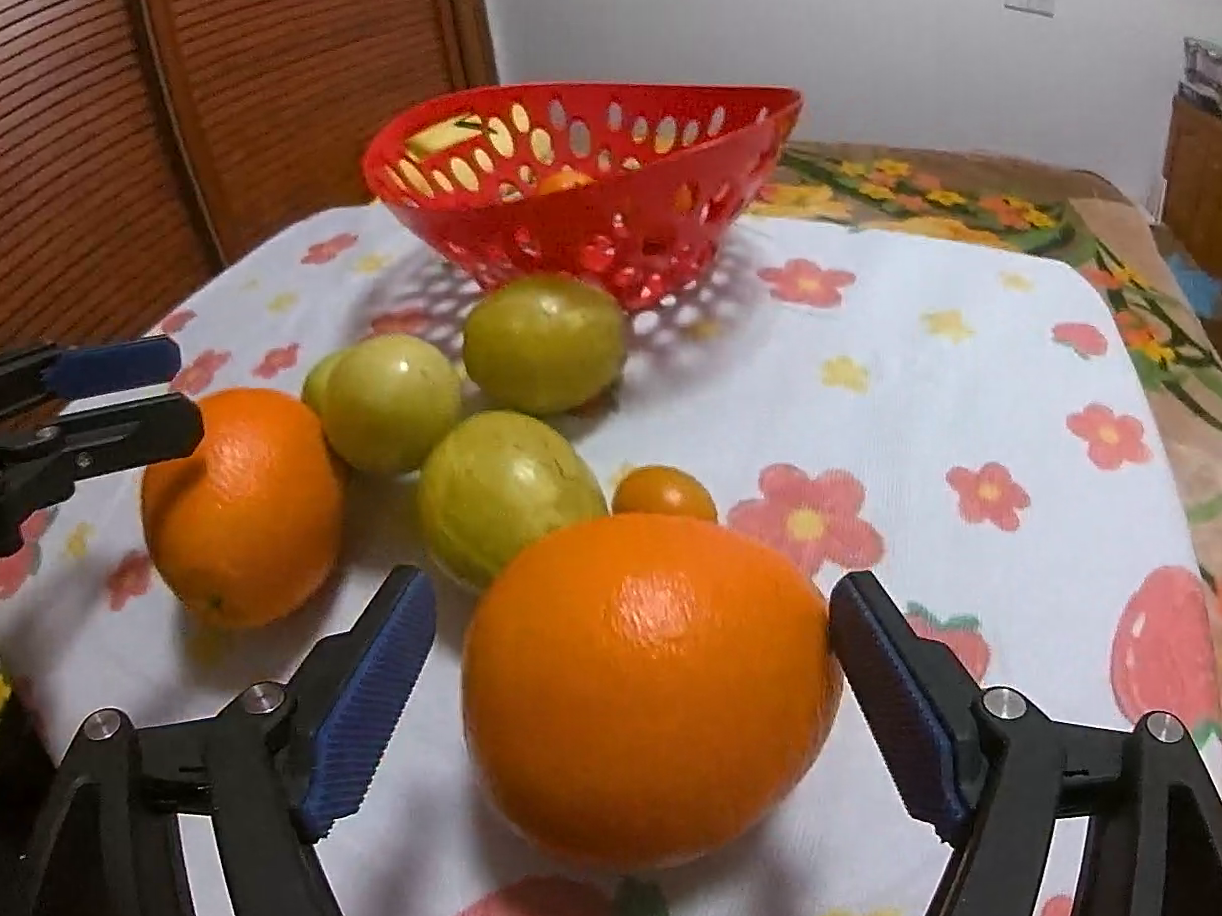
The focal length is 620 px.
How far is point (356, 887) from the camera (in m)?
0.121
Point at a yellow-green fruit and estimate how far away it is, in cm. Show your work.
Location: (546, 341)
Opposite edges: (463, 341), (626, 347)
Span in pixels = √((626 − 463)² + (347 − 341)²) = 163 px
True span ≈ 6.6 cm
Depth = focal length × true span ÷ span in pixels = 620 × 6.6 ÷ 163 = 25.1 cm
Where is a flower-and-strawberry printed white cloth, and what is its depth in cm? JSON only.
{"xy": [928, 413], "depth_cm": 24.2}
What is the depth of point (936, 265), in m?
0.334
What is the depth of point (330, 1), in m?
0.835
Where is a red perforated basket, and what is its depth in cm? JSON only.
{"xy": [678, 161], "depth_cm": 22.1}
